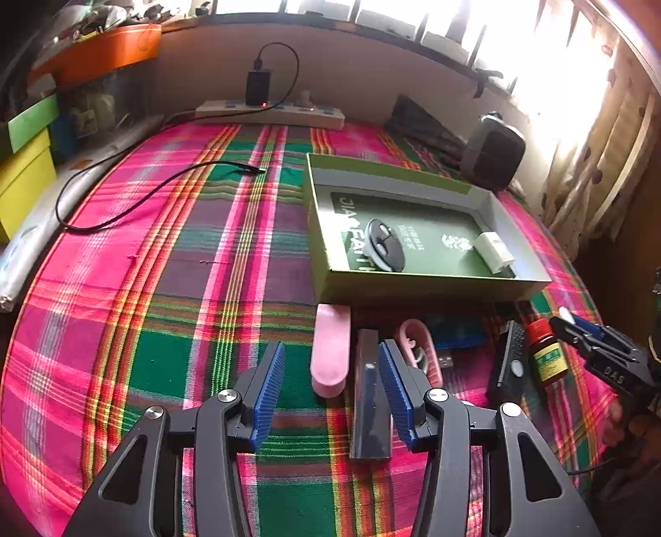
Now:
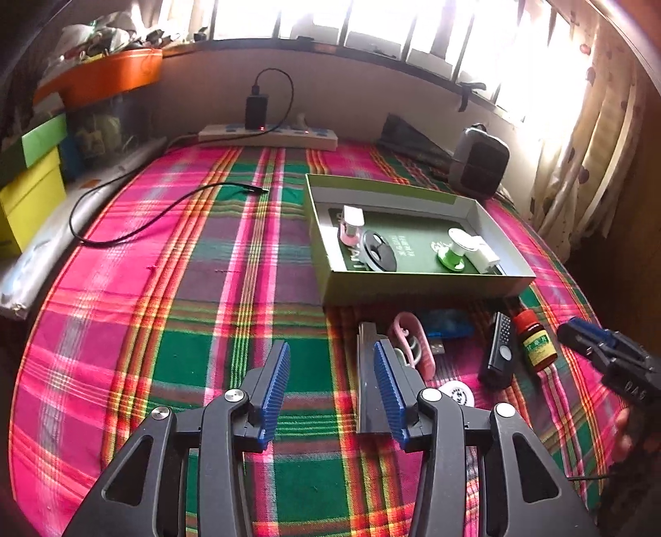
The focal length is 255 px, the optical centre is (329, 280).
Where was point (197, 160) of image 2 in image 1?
[192, 138]
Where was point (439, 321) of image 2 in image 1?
[448, 330]
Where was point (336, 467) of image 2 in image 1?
[325, 491]
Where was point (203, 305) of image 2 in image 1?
[184, 302]
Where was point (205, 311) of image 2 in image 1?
[186, 309]
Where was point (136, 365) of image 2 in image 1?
[113, 369]
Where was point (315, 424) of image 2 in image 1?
[304, 445]
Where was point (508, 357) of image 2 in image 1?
[519, 374]
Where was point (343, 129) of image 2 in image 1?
[351, 109]
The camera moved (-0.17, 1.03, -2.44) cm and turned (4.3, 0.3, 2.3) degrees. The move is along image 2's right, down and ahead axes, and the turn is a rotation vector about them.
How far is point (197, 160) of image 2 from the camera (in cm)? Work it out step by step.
Same point in image 1: (192, 138)
Lens distortion: too large to triangulate
Estimated depth ≈ 31.9 cm
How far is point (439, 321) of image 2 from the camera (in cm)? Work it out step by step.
Same point in image 1: (448, 330)
Lens distortion: too large to triangulate
Estimated depth ≈ 17.2 cm
